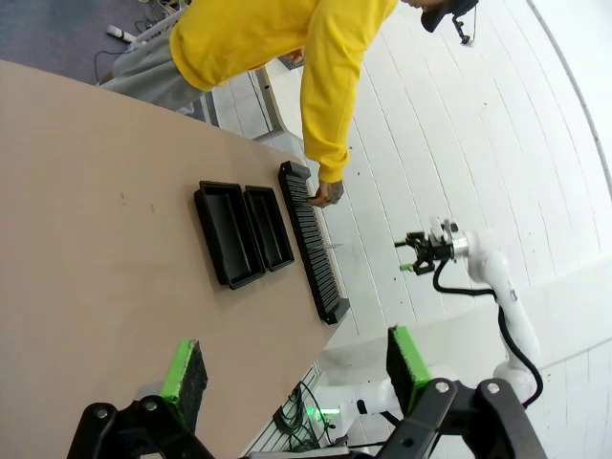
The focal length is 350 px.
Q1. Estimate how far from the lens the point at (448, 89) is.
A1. approx. 1.88 m

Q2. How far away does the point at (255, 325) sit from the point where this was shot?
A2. approx. 0.63 m

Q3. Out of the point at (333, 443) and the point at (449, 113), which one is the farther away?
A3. the point at (449, 113)

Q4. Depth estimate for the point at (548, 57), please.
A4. approx. 1.60 m

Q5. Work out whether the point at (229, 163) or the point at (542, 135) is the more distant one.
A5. the point at (542, 135)

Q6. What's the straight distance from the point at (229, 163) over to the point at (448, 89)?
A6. approx. 1.73 m

